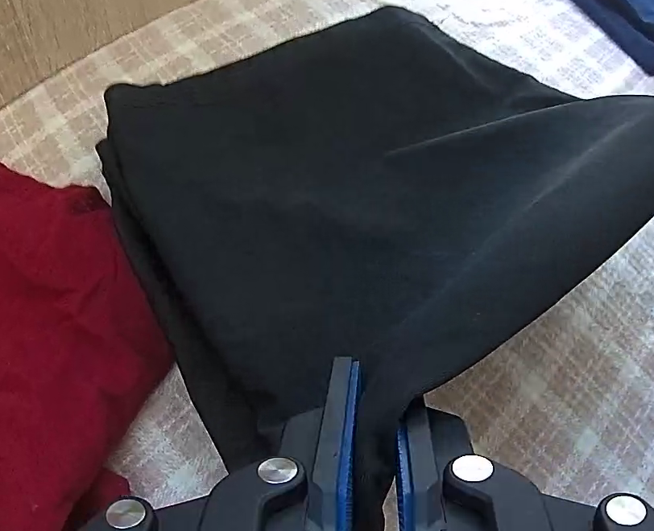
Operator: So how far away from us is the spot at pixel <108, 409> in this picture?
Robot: 16.9 cm
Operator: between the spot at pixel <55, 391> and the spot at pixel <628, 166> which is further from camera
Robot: The spot at pixel <55, 391>
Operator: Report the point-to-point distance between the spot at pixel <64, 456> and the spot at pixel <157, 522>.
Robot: 11.5 cm
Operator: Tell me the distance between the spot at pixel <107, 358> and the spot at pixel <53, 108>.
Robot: 16.4 cm
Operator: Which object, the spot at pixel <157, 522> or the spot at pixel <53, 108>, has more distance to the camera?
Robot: The spot at pixel <53, 108>
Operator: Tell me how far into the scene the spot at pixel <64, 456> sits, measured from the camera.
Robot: 15.7 cm
